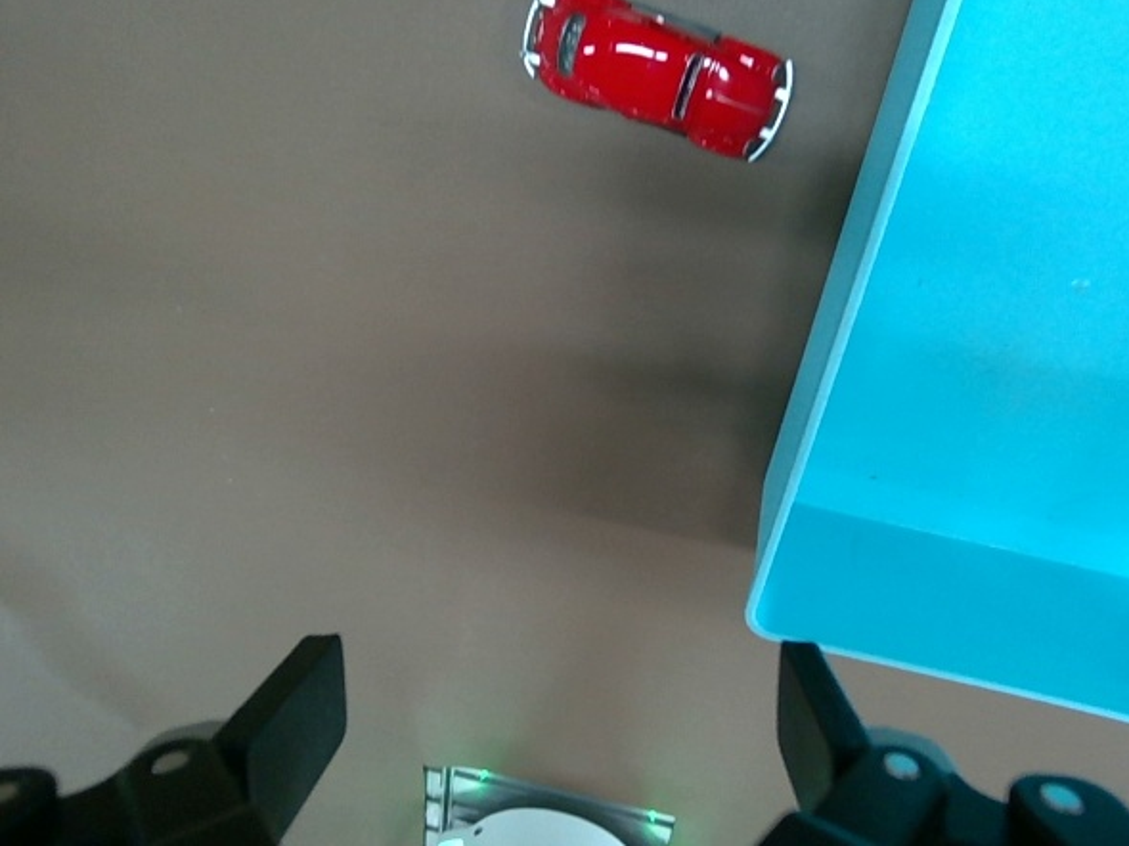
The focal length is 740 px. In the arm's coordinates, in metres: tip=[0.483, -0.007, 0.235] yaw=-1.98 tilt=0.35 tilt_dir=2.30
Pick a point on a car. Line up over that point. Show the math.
Car: at (601, 50)
Where the gripper would land: (660, 314)
Gap right in the image ≈ -0.023 m
Gap up in the image ≈ 0.122 m
Image right, in the arm's axes = (cos(yaw), sin(yaw)) = (cos(-1.98), sin(-1.98)) = (-0.398, -0.917)
Image up, in the arm's axes = (-sin(yaw), cos(yaw)) = (0.917, -0.398)
Move = gap right * image right + gap up * image up = -0.023 * (-0.398, -0.917) + 0.122 * (0.917, -0.398) = (0.121, -0.027) m
New position = tip + move = (0.483, -0.007) + (0.121, -0.027) = (0.604, -0.034) m
Distance to move = sqrt(0.121^2 + (-0.027)^2) = 0.124 m
Lined up before moving (within 0.02 m)? 0.124 >= 0.02, so no
